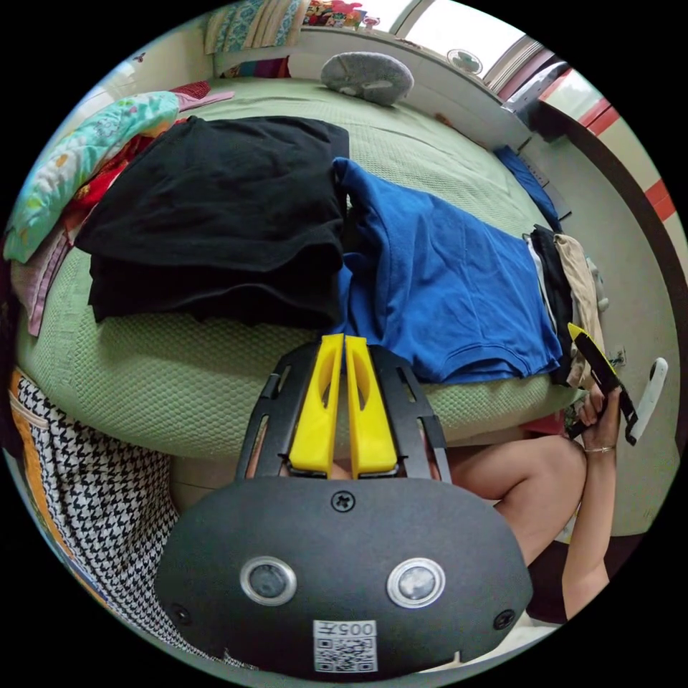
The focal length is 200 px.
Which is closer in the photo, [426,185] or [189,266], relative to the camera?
[189,266]

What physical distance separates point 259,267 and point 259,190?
0.383 feet

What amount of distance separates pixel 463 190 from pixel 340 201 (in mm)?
496

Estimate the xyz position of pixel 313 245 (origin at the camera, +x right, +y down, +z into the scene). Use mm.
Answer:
(-28, -90, 157)

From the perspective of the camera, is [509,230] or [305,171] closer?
[305,171]

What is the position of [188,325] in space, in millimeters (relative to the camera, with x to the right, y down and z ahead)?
(-194, -31, 200)

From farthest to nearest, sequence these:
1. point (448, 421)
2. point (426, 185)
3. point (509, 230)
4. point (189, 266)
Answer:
point (509, 230) → point (426, 185) → point (448, 421) → point (189, 266)

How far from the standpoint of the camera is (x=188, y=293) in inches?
6.26

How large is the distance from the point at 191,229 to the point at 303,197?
130 mm

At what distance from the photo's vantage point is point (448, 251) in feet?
1.006

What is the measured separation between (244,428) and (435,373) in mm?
259

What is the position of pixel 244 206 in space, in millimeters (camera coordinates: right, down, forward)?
(-116, -164, 176)

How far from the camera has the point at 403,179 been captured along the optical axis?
0.345 meters

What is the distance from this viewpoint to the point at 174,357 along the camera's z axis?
0.626 feet

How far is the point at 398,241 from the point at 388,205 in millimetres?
61

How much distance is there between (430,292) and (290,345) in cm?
22.1

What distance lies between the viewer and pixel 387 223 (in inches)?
8.23

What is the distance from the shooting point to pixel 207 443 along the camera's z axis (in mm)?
207

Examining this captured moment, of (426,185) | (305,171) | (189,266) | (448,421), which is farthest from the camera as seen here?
(426,185)

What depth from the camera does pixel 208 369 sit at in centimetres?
20.3

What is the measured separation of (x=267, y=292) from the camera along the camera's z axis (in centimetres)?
16.4

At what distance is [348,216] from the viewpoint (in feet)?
0.824

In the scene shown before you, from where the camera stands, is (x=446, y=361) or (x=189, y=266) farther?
(x=446, y=361)
